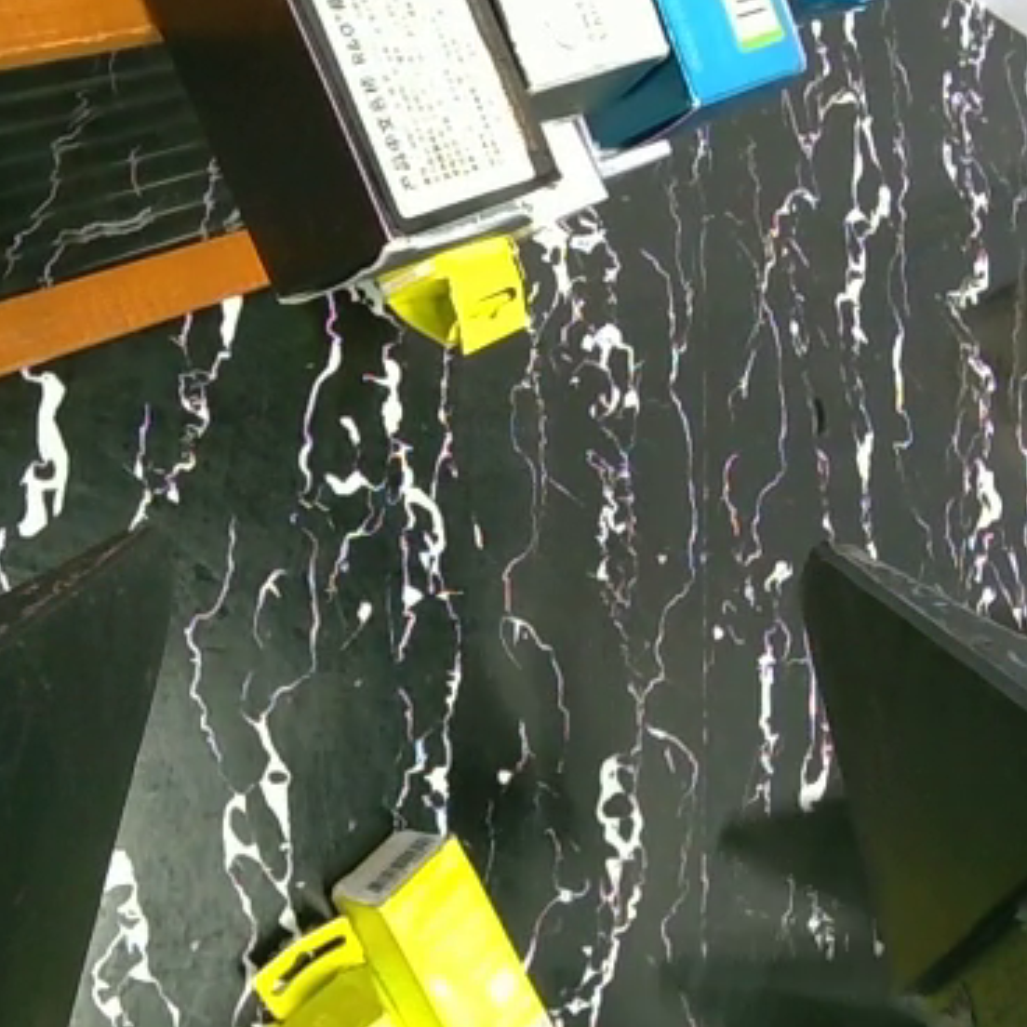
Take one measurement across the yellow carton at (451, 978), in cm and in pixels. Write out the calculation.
Physical size: about 4.4 cm
Edge pixels: (396, 1009), (511, 946)
Size in the image = sqrt((511 - 396)^2 + (1009 - 946)^2) = 131 px
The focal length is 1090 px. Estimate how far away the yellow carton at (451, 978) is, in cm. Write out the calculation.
Distance = focal length * physical size / size in the image = 1090 * 4.4 / 131 = 36.6 cm
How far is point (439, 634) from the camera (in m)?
0.423
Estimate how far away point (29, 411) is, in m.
0.345
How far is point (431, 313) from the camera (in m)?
0.397
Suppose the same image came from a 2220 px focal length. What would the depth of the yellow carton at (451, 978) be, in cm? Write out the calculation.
Distance = focal length * physical size / size in the image = 2220 * 4.4 / 131 = 74.6 cm
